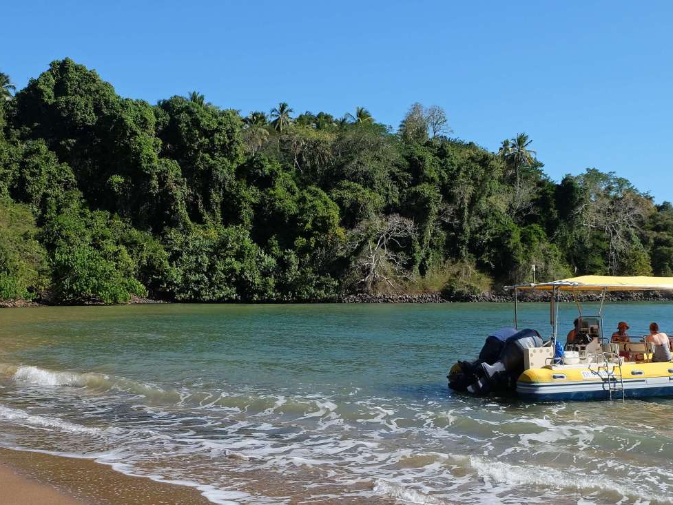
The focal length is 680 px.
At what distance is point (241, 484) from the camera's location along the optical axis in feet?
20.6

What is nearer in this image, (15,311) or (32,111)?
(15,311)

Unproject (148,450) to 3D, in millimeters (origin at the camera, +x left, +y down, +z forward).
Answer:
(2083, 2190, 7509)

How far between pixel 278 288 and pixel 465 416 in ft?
114

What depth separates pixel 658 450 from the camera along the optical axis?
8.12 m

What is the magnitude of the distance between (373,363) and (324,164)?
3602 cm

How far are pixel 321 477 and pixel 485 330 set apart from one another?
1929 centimetres

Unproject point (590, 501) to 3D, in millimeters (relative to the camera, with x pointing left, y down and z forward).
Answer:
(-2302, 2252, 6144)

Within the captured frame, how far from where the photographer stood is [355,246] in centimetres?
4463

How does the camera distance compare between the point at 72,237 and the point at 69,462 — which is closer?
the point at 69,462

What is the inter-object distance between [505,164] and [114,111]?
31298 millimetres

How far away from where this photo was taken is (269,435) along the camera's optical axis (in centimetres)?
855

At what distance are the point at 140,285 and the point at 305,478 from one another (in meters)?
34.6

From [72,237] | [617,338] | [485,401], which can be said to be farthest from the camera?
[72,237]

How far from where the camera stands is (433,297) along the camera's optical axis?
46229 millimetres

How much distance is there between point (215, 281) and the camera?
42083mm

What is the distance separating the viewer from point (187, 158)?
45.5m

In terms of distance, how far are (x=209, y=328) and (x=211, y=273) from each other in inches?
730

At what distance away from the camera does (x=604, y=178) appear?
5297 cm

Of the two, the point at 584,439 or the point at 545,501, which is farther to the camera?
the point at 584,439

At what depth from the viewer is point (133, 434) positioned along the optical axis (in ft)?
27.3

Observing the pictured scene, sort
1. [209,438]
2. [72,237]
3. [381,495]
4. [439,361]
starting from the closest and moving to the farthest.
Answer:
[381,495], [209,438], [439,361], [72,237]

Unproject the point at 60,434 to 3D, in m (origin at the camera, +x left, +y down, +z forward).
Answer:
(3.28, 2.17, 8.07)
